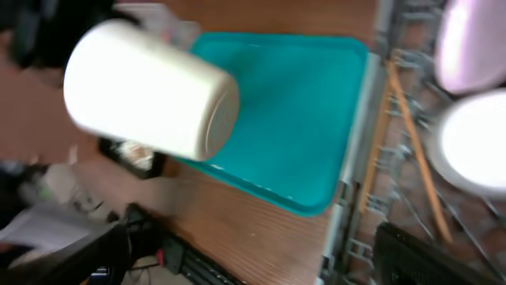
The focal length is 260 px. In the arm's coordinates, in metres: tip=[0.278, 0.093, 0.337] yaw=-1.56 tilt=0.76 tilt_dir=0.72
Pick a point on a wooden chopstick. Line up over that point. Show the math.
Wooden chopstick: pixel (390, 66)
Spot straight below the gripper: (370, 190)
Gap right in the picture ~ 0.038 m
Gap up in the picture ~ 0.172 m
Picture right, in the arm's axes = (cos(yaw), sin(yaw)) = (cos(-1.56), sin(-1.56)) = (0.011, -1.000)
Picture up, in the arm's axes = (-sin(yaw), cos(yaw)) = (1.000, 0.011)
Move = gap right * picture right + gap up * picture up = 0.038 * (0.011, -1.000) + 0.172 * (1.000, 0.011) = (0.172, -0.036) m
Target = tip + move = (0.278, 0.093) + (0.172, -0.036) = (0.450, 0.057) m
Distance to move = sqrt(0.172**2 + (-0.036)**2) = 0.176 m
Lined up to begin with (within 0.02 m)? 0.176 >= 0.02, so no
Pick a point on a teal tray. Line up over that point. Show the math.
Teal tray: pixel (297, 72)
Spot straight below the gripper: (370, 190)
Gap right in the picture ~ -0.115 m
Gap up in the picture ~ 0.207 m
Picture right, in the arm's axes = (cos(yaw), sin(yaw)) = (cos(-1.56), sin(-1.56)) = (0.011, -1.000)
Picture up, in the arm's axes = (-sin(yaw), cos(yaw)) = (1.000, 0.011)
Move = gap right * picture right + gap up * picture up = -0.115 * (0.011, -1.000) + 0.207 * (1.000, 0.011) = (0.206, 0.117) m
Target = tip + move = (0.278, 0.093) + (0.206, 0.117) = (0.484, 0.210) m
Distance to move = sqrt(0.206**2 + 0.117**2) = 0.237 m
Lined up to begin with (within 0.02 m)? 0.237 >= 0.02, so no
